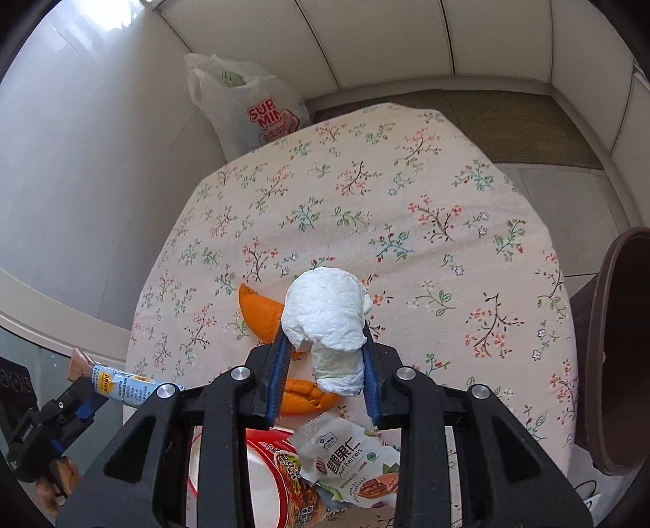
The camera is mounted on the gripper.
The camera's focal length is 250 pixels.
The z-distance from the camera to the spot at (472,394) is 6cm.
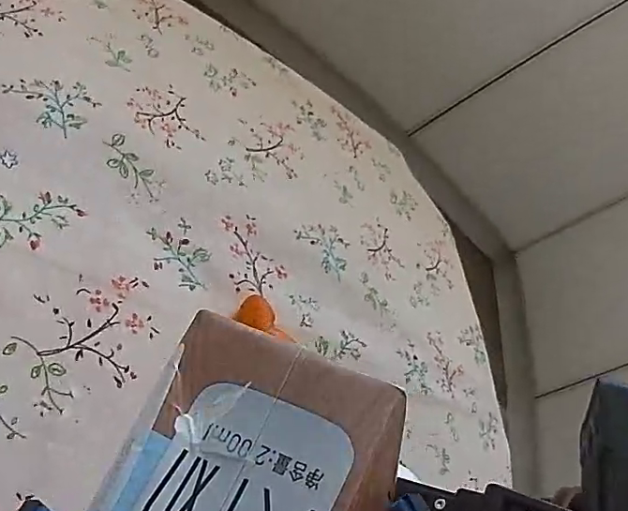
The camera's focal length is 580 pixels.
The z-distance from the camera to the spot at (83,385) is 23cm.
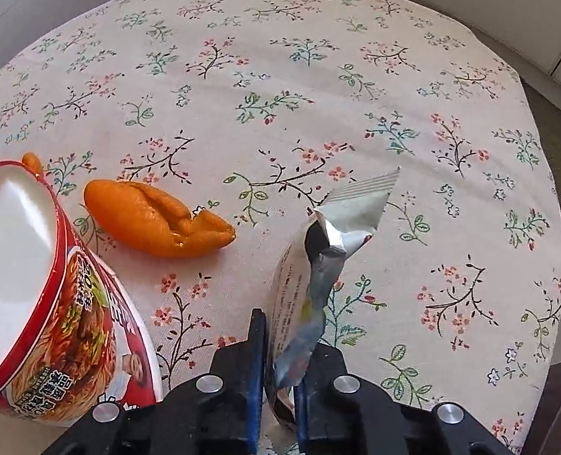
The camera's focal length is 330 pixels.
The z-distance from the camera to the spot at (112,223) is 16cm.
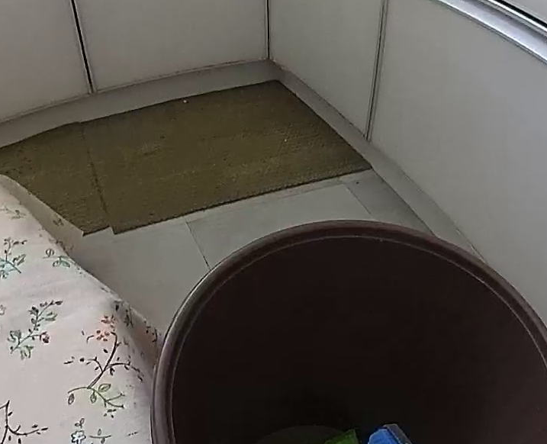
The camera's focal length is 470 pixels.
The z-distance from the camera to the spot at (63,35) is 81cm.
